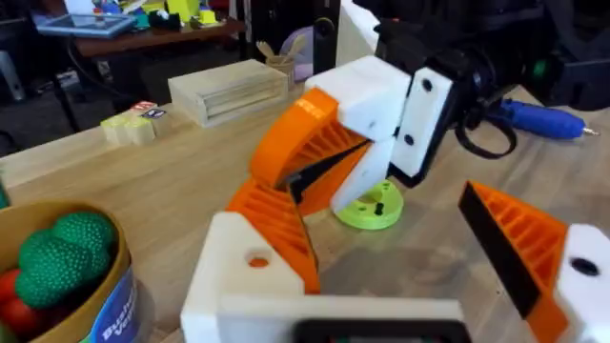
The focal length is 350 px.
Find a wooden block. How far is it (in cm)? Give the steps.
Position in the image: (140, 130)
Edge pixels: (136, 117), (144, 143)
Apparent span = √((144 - 136)² + (143 - 117)²) = 27 px
Physical span ≈ 4.1 cm
Distance from the camera = focal length × physical span / apparent span = 350 × 4.1 / 27 = 53.1 cm
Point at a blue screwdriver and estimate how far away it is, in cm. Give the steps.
Position in the image: (551, 123)
Edge pixels: (505, 113), (598, 133)
Apparent span = √((598 - 505)² + (133 - 113)²) = 95 px
Physical span ≈ 17.1 cm
Distance from the camera = focal length × physical span / apparent span = 350 × 17.1 / 95 = 63.0 cm
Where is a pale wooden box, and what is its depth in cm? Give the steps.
Position in the image: (221, 93)
Edge pixels: (176, 105), (287, 79)
Apparent span = √((287 - 176)² + (105 - 79)²) = 114 px
Physical span ≈ 21.2 cm
Distance from the camera = focal length × physical span / apparent span = 350 × 21.2 / 114 = 65.1 cm
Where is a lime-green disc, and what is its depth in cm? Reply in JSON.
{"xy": [372, 213], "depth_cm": 40.2}
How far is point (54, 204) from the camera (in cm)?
28.8
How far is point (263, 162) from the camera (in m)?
0.167
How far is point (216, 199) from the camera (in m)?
0.447
